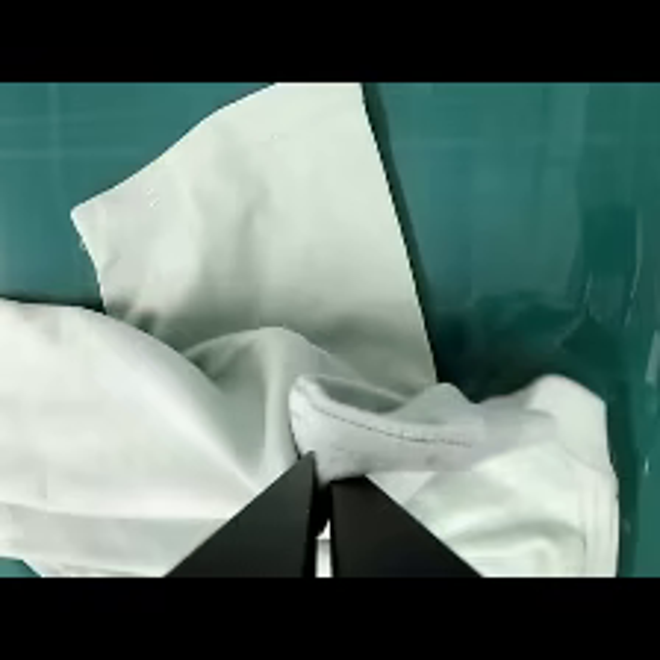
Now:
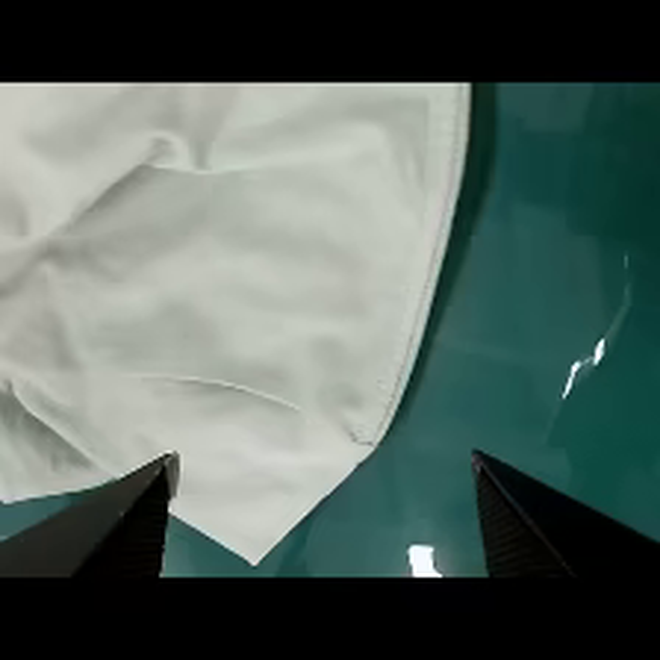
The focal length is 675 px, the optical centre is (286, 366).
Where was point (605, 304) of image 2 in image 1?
out of view
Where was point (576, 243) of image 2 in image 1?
out of view
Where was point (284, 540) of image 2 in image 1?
out of view
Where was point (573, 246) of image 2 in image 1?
out of view
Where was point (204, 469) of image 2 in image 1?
out of view
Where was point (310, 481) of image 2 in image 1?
out of view
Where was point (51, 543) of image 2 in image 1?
on the gripper
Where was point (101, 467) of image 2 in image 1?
out of view
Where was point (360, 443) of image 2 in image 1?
out of view
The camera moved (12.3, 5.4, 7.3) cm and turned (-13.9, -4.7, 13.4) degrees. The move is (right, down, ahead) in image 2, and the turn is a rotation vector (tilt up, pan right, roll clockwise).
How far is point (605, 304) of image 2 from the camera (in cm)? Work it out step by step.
Match in image 1: out of view, so can't triangulate
Estimated depth ≈ 22.4 cm
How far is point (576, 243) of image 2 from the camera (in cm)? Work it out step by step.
Match in image 1: out of view, so can't triangulate
Estimated depth ≈ 21.8 cm
